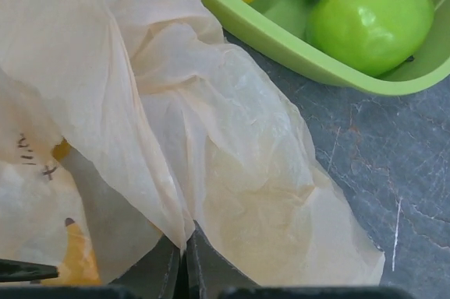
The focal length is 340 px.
Operator: Is a small leftward camera yaw a good way to centre the plastic bag at <116, 75>?
Robot: Yes.
Operator: If the plastic bag at <116, 75> were knocked straight sideways toward the farther of the photo's left and right edges, which edge would it head for, left or right?
Robot: Right.
